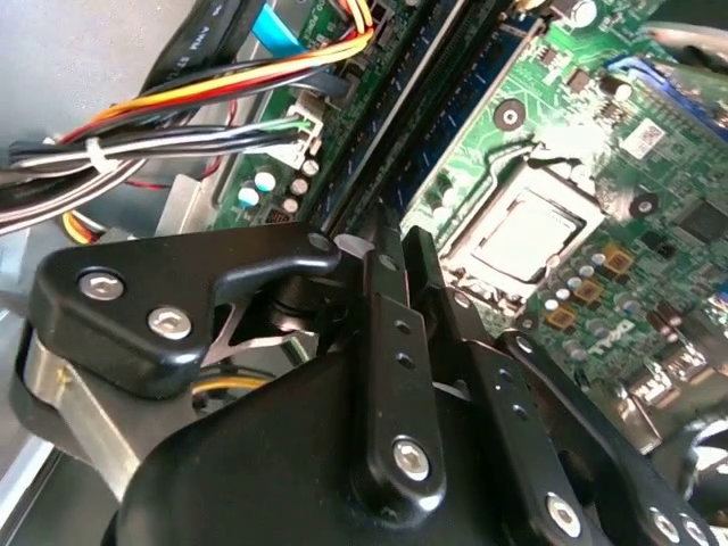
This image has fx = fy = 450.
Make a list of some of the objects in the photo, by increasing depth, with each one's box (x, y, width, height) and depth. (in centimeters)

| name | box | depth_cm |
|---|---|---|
| blue cable | [253, 3, 53, 55] | 11.7 |
| multicolored cable bundle | [0, 0, 374, 234] | 12.0 |
| green motherboard | [214, 0, 209, 229] | 14.9 |
| green motherboard | [404, 0, 324, 382] | 18.3 |

